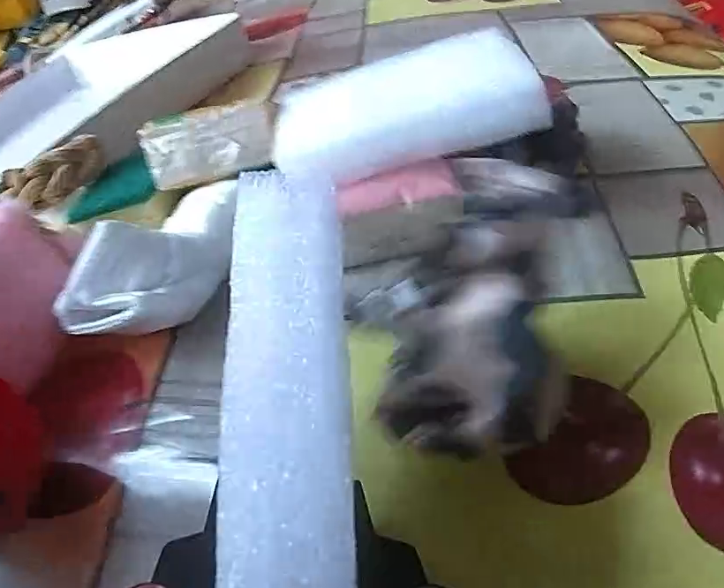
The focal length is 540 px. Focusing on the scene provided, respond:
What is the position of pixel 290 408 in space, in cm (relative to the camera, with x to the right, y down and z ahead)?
(-1.1, 1.8, 8.6)

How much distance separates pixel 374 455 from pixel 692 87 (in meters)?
0.258

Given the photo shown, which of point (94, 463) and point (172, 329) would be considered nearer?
point (94, 463)

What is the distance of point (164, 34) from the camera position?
1.356ft

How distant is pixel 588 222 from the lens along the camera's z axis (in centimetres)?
18.9

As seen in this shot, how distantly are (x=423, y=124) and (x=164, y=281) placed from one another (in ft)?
0.315

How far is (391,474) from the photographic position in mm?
134

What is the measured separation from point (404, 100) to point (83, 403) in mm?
151

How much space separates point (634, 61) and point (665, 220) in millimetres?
150

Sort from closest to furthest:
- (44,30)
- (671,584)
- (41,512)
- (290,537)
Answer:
(290,537)
(671,584)
(41,512)
(44,30)

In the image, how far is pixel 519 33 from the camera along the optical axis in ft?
1.085

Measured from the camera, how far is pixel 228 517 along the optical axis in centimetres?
7.6

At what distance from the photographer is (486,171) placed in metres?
0.183

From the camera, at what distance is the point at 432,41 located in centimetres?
34.7

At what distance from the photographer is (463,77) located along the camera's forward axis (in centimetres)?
16.7

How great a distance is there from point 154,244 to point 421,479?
108 mm

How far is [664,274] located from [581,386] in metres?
0.058

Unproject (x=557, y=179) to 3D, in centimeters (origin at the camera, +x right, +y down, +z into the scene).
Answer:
(7.4, -4.4, 19.5)

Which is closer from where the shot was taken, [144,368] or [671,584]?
[671,584]

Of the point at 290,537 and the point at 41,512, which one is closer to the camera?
the point at 290,537

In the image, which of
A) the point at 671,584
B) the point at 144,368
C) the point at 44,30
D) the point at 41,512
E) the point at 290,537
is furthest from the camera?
the point at 44,30

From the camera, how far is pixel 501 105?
0.159 metres

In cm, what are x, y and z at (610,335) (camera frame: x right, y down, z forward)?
(7.5, 1.1, 15.2)
